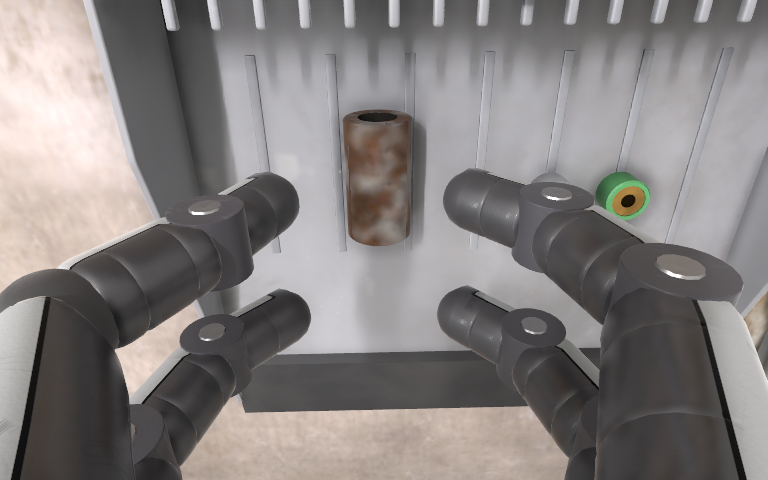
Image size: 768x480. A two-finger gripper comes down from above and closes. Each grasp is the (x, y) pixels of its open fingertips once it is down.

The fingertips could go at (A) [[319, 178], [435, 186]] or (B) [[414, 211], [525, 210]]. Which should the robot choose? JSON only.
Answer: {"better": "A", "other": "finger_hits_object"}

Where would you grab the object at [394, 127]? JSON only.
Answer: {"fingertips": [[319, 170], [435, 169]]}

